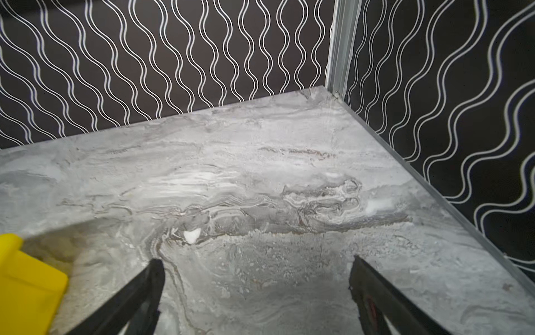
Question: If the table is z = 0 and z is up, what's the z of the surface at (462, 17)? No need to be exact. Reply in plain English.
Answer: It's 14cm up.

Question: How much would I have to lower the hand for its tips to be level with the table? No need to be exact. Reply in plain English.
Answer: The drop is 11cm.

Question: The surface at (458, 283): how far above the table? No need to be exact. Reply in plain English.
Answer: It's 0cm up.

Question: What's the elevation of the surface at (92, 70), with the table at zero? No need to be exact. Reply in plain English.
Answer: It's 11cm up.

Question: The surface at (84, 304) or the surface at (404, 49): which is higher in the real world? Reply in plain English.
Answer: It's the surface at (404, 49).

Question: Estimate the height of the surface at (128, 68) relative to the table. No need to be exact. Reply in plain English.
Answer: Its height is 10cm.

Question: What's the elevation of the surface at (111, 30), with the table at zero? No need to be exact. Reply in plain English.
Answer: It's 16cm up.

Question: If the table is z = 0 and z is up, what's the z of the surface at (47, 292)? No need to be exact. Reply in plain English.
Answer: Its height is 2cm.

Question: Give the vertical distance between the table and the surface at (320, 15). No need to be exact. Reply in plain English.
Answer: Its height is 13cm.

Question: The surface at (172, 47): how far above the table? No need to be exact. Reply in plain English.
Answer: It's 12cm up.

